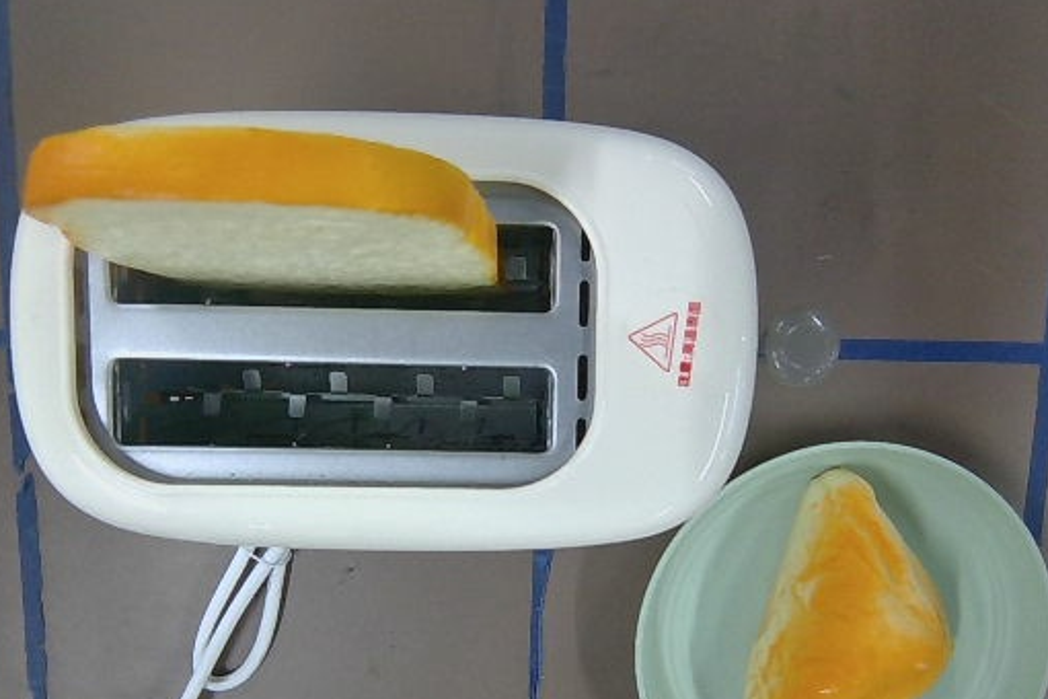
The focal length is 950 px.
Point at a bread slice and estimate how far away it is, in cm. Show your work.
Position in the image: (853, 640)
Edge pixels: (748, 666), (914, 556)
Size in the image = sqrt((914 - 748)**2 + (666 - 556)**2) = 199 px
Real size ~ 9.1 cm
Distance = focal length * real size / size in the image = 950 * 9.1 / 199 = 43.4 cm
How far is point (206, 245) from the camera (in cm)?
22.4
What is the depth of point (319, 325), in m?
0.278
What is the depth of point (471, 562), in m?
0.459
